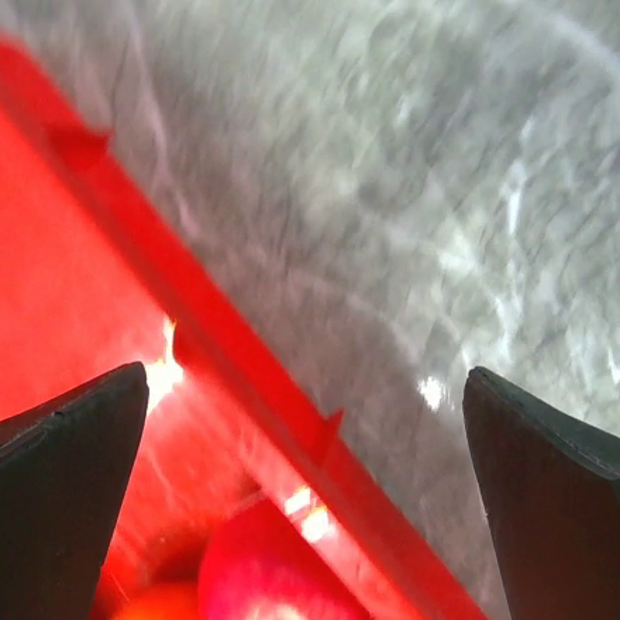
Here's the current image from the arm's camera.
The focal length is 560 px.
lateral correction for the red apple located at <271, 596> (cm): 1.2 to the left
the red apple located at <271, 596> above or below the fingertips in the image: below
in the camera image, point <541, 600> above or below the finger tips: below
